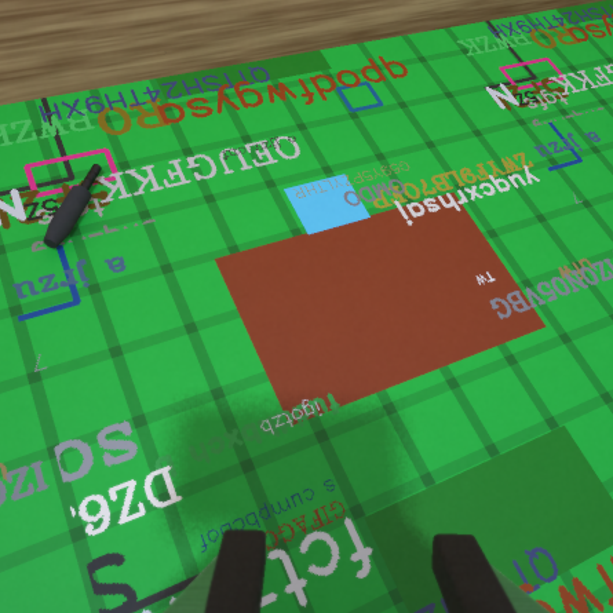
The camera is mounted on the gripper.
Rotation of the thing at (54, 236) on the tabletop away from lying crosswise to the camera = 75°
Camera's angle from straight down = 32°
